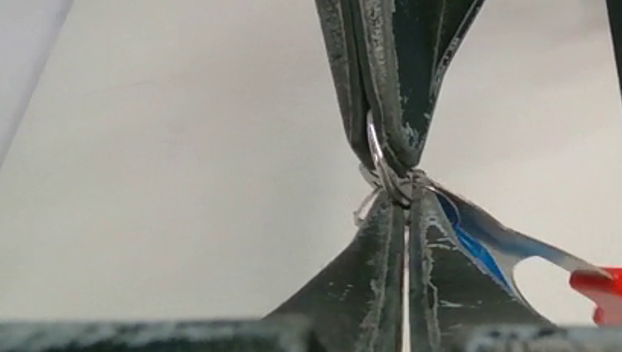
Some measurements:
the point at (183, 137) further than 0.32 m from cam Yes.
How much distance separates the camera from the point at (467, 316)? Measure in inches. About 3.1 in.
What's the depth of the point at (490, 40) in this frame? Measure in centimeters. I'd estimate 58.8 cm.
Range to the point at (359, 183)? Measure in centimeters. Depth: 58.4 cm.
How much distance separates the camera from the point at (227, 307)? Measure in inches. 23.2 in.
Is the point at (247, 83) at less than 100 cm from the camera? Yes.
